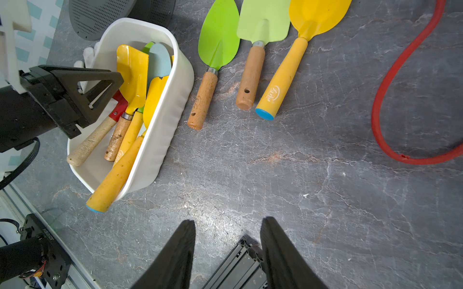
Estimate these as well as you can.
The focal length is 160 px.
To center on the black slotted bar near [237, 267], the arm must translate right.
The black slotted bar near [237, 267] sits 20 cm from the camera.
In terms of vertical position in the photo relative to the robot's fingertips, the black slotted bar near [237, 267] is further down.
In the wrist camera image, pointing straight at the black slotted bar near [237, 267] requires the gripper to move down.
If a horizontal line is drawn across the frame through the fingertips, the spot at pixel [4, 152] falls above it.
